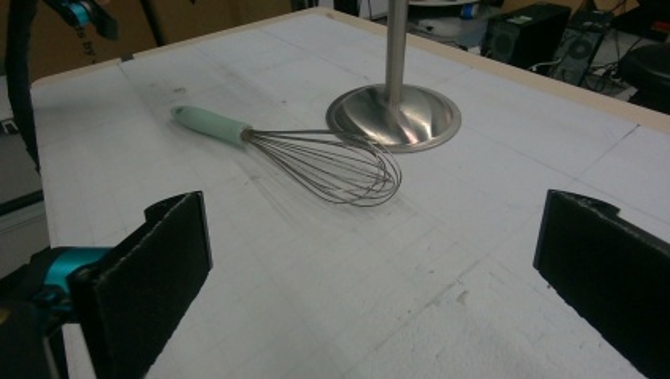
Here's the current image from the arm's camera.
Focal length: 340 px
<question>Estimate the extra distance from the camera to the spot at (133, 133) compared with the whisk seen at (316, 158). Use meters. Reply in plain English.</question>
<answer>That's about 0.056m.</answer>
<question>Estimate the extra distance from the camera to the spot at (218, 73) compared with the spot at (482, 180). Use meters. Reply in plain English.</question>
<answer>That's about 0.208m.</answer>
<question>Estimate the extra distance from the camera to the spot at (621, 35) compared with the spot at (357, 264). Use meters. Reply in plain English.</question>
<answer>That's about 1.957m.</answer>
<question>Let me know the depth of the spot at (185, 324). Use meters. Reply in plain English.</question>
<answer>Close to 0.210m.</answer>
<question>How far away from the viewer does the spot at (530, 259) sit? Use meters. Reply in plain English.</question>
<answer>Estimated at 0.231m.</answer>
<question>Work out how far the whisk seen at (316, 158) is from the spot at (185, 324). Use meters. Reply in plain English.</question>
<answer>0.182m</answer>
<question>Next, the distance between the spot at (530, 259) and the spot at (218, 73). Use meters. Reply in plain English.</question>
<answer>~0.459m</answer>
